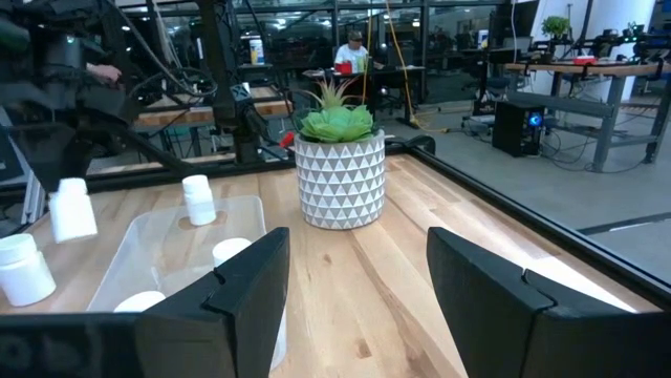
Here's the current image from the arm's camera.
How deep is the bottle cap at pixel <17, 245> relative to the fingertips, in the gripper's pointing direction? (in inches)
Something like 8.5 inches.
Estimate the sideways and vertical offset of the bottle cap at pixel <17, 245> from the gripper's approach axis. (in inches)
The sideways and vertical offset from the gripper's axis to the bottle cap at pixel <17, 245> is 13.6 inches to the left and 4.9 inches down.
